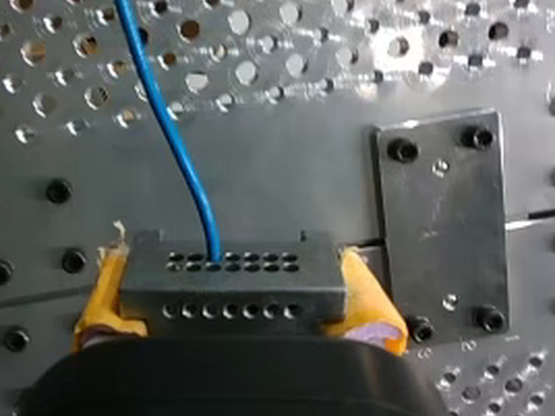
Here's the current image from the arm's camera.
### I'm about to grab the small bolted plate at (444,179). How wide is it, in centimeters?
5 centimeters

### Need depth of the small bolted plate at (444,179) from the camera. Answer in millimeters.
255 millimeters

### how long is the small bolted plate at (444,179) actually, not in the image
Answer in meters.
0.10 meters

